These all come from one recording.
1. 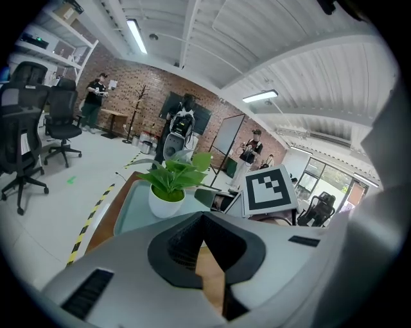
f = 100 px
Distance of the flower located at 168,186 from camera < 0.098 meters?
No
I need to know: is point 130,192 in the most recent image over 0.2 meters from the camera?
Yes
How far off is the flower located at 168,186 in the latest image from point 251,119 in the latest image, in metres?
~4.40 meters
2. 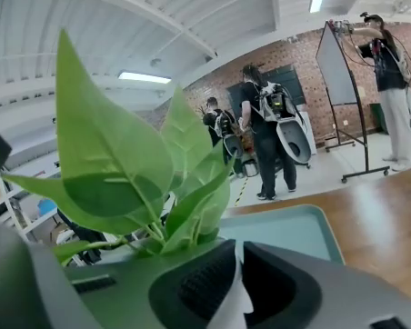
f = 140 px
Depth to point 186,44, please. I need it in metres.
It's 2.38 meters away.
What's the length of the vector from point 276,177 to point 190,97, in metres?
It comes to 2.92 meters.
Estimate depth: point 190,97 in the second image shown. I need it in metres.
Looks like 3.49 meters.
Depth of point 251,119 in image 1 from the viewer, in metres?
About 3.63 meters from the camera.
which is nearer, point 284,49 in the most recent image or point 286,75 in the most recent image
That's point 286,75 in the most recent image.
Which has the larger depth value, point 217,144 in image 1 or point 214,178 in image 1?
Point 217,144 in image 1 is deeper.
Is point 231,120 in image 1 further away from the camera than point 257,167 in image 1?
No
